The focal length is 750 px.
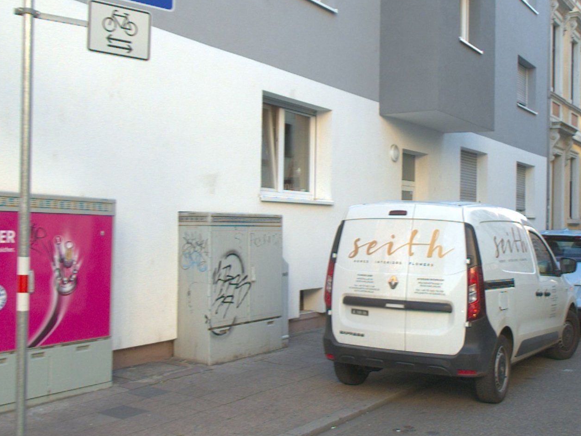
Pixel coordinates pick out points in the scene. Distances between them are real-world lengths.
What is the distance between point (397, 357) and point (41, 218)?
3.22 meters

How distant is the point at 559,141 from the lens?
896 inches

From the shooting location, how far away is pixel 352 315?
22.8 feet

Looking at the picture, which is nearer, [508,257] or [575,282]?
[508,257]

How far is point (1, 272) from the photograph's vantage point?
599 centimetres

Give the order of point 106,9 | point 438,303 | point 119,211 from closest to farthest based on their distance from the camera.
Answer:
point 106,9 < point 438,303 < point 119,211

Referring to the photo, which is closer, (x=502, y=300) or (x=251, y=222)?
(x=502, y=300)

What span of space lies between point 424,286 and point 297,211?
13.2 feet

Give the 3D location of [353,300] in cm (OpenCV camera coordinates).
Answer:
(58, 72, 686)

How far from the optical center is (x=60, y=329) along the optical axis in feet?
21.2

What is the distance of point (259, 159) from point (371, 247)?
3015 mm

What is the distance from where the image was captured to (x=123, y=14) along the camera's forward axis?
15.9 feet

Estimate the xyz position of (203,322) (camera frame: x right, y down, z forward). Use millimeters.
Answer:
(-934, 1076, 8183)

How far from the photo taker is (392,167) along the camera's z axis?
42.0 feet

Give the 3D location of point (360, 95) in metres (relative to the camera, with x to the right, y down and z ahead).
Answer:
(1.11, -1.84, 11.83)

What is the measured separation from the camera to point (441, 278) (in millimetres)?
6475

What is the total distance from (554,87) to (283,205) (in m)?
16.1

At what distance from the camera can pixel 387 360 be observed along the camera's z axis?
6650 millimetres

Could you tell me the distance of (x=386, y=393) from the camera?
7.07 meters

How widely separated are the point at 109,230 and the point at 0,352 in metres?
1.41

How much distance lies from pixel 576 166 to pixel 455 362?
24.0m

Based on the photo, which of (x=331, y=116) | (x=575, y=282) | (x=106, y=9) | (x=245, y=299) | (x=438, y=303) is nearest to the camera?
(x=106, y=9)

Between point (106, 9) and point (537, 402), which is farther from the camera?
point (537, 402)
